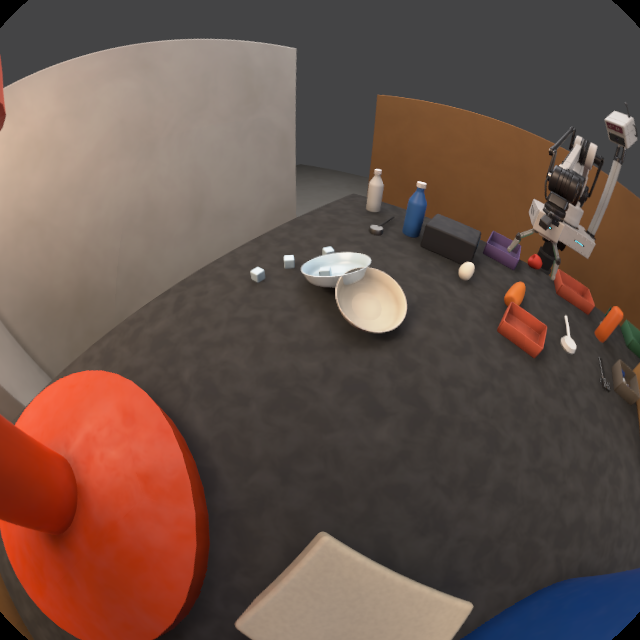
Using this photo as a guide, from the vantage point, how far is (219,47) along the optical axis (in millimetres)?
750

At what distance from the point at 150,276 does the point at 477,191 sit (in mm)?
2819

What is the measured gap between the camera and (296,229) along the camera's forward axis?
860mm

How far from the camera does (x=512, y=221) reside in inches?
77.15

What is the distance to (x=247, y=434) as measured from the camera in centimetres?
37.9

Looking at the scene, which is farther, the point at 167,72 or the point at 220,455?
the point at 167,72

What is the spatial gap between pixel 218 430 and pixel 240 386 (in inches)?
3.58

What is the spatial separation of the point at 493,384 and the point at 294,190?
74.77 inches

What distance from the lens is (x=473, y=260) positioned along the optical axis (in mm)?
782

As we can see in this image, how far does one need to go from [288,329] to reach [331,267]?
9.35 inches

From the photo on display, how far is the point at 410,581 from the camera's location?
0.501 feet

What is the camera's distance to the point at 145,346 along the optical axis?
19.26 inches

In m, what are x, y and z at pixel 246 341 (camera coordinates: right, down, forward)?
(-0.149, 0.044, 0.513)

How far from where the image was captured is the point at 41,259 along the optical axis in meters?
0.653

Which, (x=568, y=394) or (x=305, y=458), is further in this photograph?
(x=568, y=394)

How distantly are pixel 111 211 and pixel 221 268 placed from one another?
0.810 m

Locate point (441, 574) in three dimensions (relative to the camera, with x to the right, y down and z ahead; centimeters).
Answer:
(17.4, 36.4, 21.5)

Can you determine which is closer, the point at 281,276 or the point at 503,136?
the point at 281,276

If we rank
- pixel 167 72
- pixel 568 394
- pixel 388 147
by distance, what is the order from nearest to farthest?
pixel 568 394
pixel 167 72
pixel 388 147

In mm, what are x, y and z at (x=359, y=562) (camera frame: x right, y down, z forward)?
(38, 232, 171)

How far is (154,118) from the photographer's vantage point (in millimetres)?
788

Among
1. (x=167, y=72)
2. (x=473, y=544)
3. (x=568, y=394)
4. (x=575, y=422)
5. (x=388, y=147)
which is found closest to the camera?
(x=473, y=544)

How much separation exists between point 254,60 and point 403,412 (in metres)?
1.826
